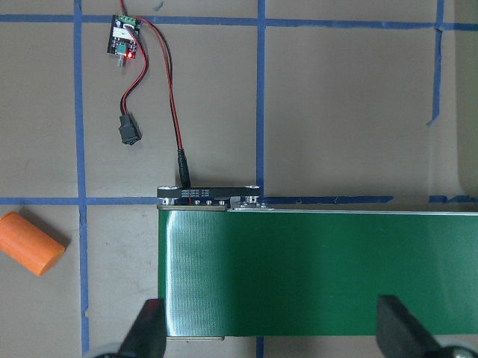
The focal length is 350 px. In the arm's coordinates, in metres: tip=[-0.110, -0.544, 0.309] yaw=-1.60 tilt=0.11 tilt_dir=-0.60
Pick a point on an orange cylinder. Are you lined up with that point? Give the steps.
Orange cylinder: at (24, 242)
Going straight down, the gripper lands at: (241, 226)
Offset right in the image ≈ -0.266 m
Offset up in the image ≈ -0.018 m
Image right, in the arm's axes = (cos(yaw), sin(yaw)) = (cos(-1.60), sin(-1.60)) = (-0.029, -1.000)
Image up, in the arm's axes = (-sin(yaw), cos(yaw)) = (1.000, -0.029)
Move = offset right × image right + offset up × image up = -0.266 × (-0.029, -1.000) + (-0.018) × (1.000, -0.029) = (-0.010, 0.267) m
New position = tip + move = (-0.110, -0.544) + (-0.010, 0.267) = (-0.120, -0.277) m
Distance to move = √((-0.010)² + 0.267²) = 0.267 m
Lined up (within 0.02 m)? 0.267 ≥ 0.02, so no
